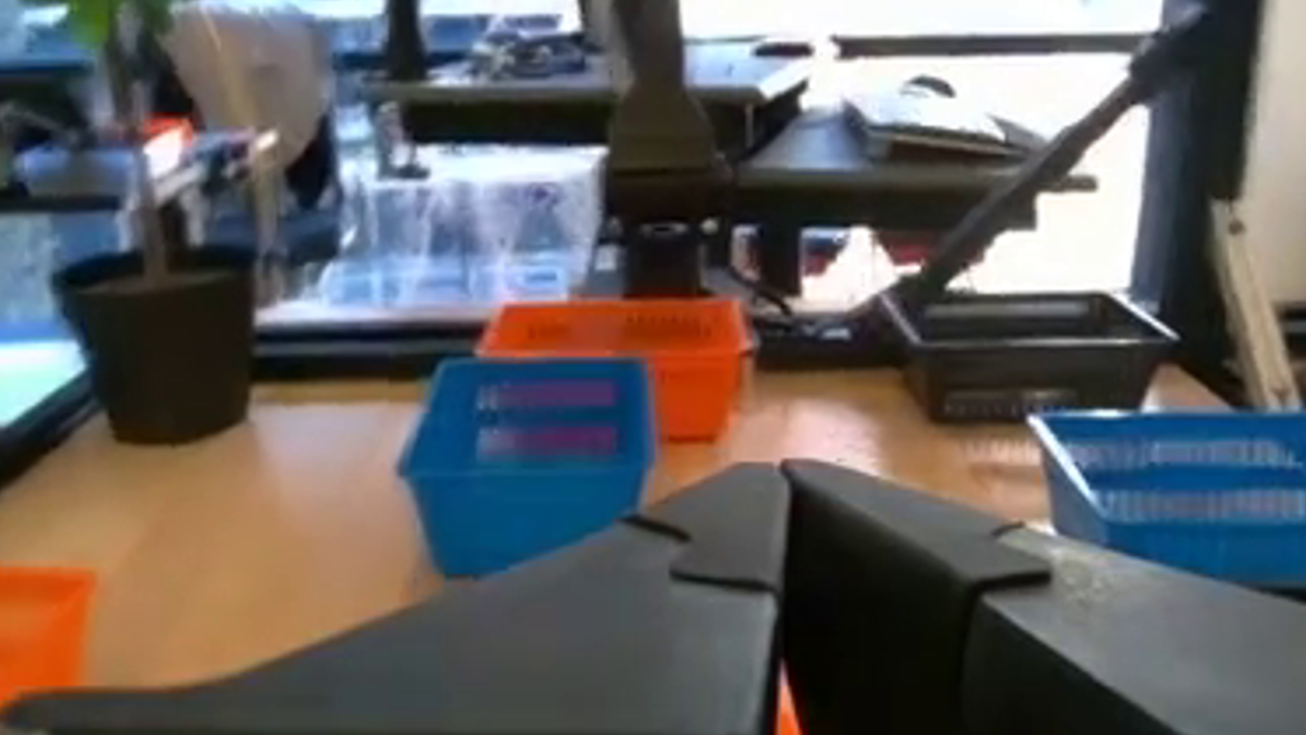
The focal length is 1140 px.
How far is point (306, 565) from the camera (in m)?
0.539
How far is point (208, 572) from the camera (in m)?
0.531
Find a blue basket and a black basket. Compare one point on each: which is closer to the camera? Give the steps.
Blue basket: at (1216, 484), depth ~ 56.0 cm
Black basket: at (1006, 355), depth ~ 69.1 cm
Comparison: 56.0 < 69.1
Answer: blue basket
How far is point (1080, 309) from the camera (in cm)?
77.4
